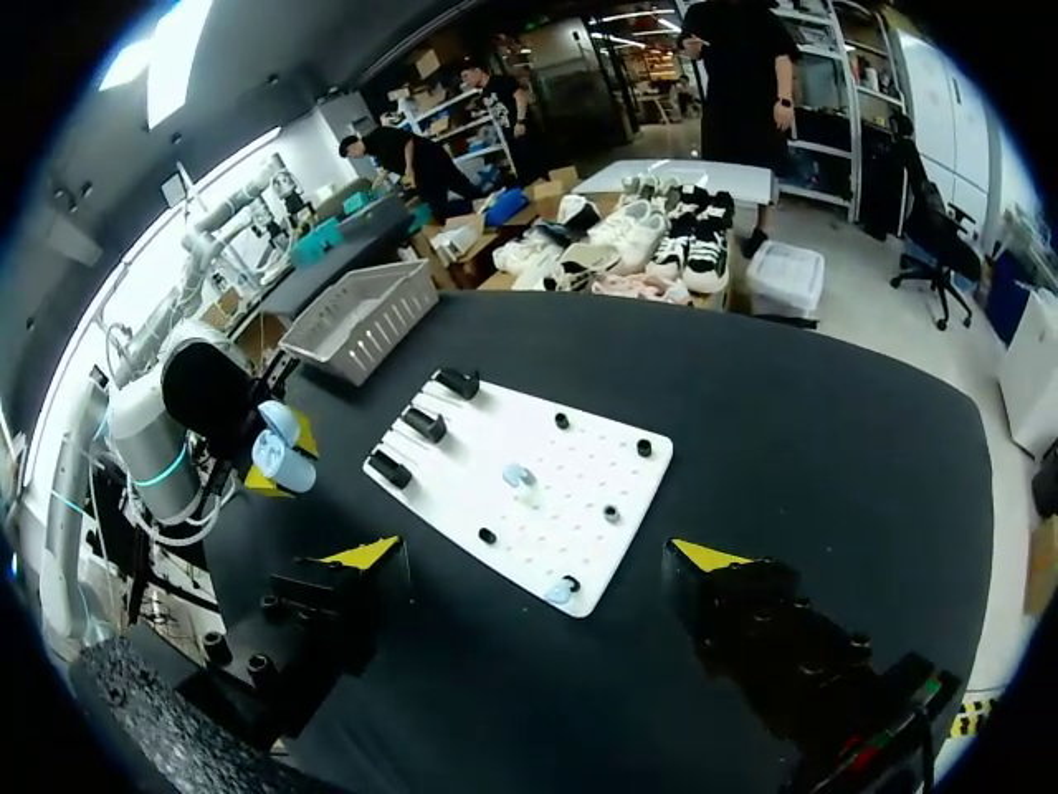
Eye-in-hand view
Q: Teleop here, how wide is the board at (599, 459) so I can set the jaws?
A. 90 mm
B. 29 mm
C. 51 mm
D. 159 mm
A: D. 159 mm
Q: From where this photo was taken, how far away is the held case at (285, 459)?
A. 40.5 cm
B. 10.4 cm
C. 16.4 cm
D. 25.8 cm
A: C. 16.4 cm
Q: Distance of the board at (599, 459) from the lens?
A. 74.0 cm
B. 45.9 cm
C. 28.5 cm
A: C. 28.5 cm
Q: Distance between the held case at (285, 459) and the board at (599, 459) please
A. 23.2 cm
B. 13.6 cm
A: A. 23.2 cm
